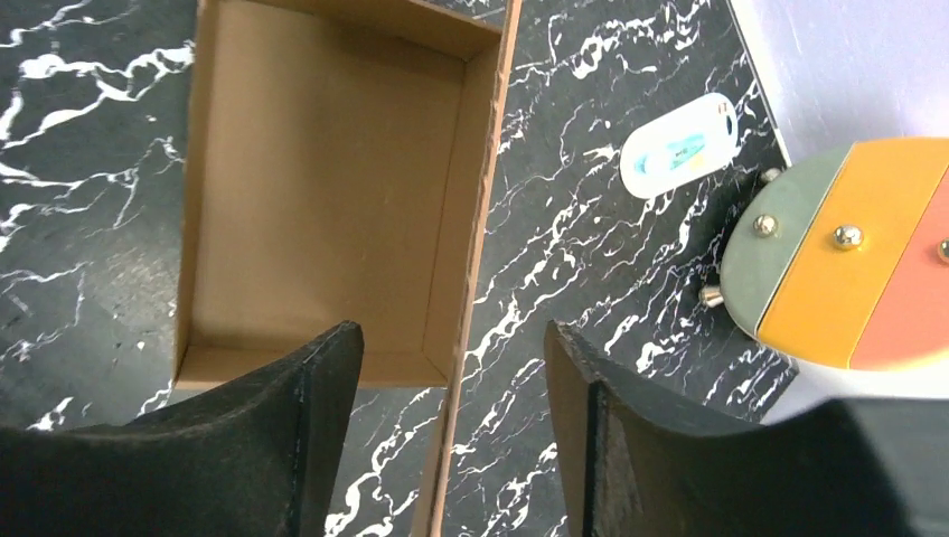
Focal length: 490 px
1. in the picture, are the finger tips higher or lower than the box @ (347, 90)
Lower
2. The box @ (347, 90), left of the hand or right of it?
Left
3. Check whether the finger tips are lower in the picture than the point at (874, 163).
Yes
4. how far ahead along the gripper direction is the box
About 0.249m
